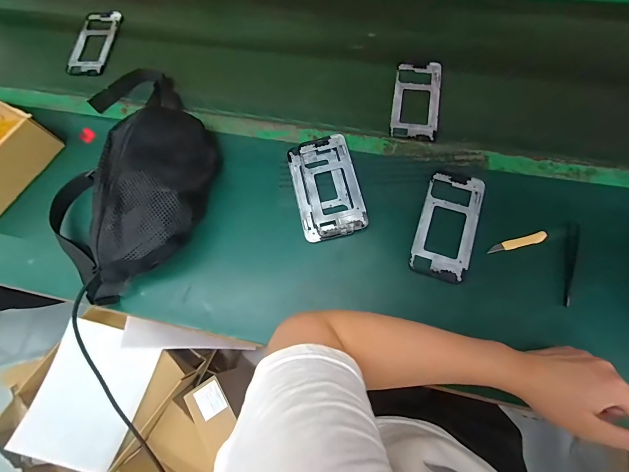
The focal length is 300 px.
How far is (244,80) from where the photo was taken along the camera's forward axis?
0.55m

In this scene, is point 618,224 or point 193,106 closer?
point 618,224

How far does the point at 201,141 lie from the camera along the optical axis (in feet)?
1.48

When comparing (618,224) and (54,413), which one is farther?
(54,413)

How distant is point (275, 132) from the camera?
50.1 cm

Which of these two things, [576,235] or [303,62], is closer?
[576,235]

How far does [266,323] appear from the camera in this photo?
0.44 m

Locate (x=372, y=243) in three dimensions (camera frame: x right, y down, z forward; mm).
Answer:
(85, 11, 444)

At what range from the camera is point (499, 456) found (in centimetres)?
46.8

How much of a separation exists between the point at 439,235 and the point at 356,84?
0.976 ft

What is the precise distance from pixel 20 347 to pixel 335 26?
167.0 centimetres

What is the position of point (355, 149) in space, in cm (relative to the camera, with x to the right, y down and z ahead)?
(6.4, -13.6, 47.5)

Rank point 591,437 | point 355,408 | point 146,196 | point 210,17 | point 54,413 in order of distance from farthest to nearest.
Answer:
1. point 54,413
2. point 210,17
3. point 146,196
4. point 591,437
5. point 355,408

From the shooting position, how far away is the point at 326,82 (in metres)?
0.53

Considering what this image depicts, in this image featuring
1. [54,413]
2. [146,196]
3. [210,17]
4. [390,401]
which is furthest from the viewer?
[54,413]

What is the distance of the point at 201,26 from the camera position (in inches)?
23.39

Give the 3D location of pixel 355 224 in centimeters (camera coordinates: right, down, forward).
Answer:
(5.8, -1.6, 43.0)

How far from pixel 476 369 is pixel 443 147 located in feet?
1.03

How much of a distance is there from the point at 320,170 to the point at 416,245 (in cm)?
18.0

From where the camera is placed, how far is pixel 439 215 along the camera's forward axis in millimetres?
431

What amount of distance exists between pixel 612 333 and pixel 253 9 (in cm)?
78.2

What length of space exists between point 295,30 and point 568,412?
678mm

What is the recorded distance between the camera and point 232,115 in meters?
0.53
